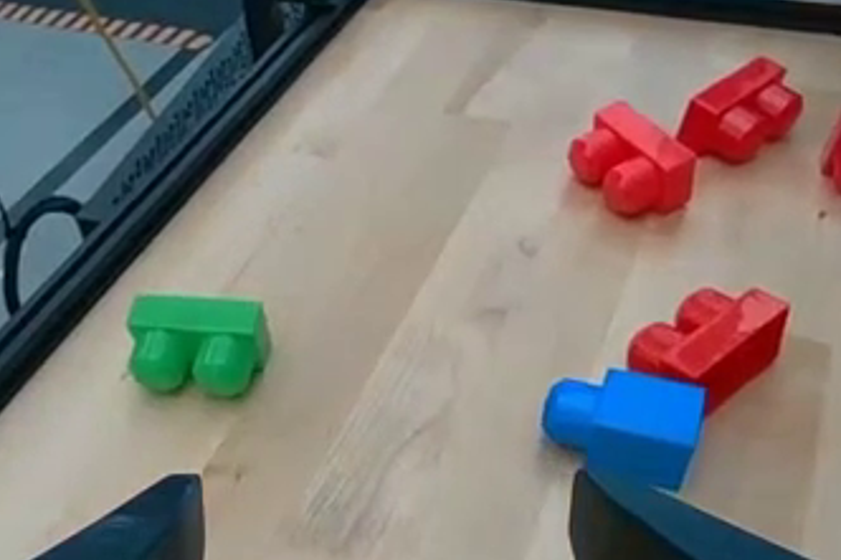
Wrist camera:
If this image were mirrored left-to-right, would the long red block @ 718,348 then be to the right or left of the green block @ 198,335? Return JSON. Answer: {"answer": "left"}
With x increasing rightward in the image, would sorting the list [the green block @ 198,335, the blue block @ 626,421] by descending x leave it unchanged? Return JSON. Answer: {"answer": "no"}
